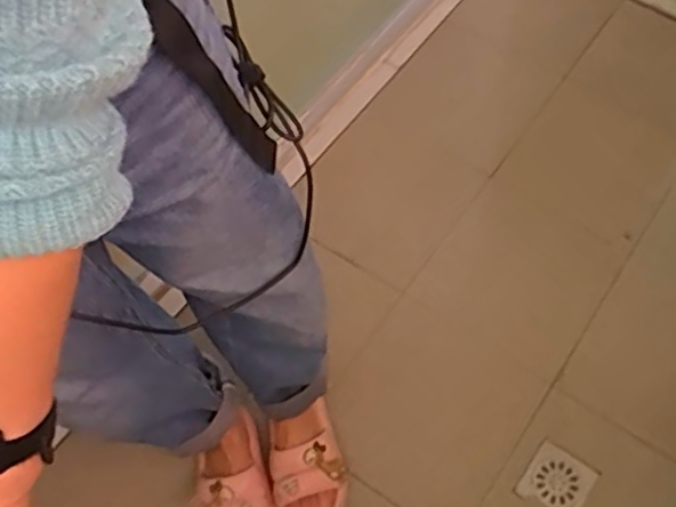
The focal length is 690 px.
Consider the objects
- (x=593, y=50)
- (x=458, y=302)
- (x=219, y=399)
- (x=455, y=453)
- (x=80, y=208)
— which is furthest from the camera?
(x=593, y=50)

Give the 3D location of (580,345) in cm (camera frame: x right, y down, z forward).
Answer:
(41.3, 15.6, 113.3)

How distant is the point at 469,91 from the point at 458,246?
0.383m

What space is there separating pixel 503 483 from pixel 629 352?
317 mm

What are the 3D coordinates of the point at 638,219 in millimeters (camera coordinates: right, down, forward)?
(563, -64, 1239)

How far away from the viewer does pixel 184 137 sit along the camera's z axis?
533 mm

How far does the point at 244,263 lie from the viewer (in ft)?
2.293

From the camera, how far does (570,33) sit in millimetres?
1478

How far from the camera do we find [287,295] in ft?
2.476

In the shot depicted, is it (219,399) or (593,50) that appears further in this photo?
(593,50)

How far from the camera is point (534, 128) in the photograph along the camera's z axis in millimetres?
1395

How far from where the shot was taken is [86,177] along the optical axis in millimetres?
276

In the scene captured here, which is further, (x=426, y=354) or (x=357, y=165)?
(x=357, y=165)

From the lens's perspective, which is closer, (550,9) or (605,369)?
(605,369)

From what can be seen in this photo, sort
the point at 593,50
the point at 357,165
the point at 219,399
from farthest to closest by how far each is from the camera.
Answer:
the point at 593,50
the point at 357,165
the point at 219,399

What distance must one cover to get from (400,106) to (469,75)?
0.187 meters

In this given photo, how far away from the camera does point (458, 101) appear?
4.689 feet

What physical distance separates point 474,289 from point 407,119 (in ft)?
1.293

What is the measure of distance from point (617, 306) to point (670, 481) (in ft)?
1.019

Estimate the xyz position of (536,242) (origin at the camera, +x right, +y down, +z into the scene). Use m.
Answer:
(0.371, -0.021, 1.257)

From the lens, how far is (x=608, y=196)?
1.276 meters

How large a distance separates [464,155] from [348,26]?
0.342 meters

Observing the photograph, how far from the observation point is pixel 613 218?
4.088 feet
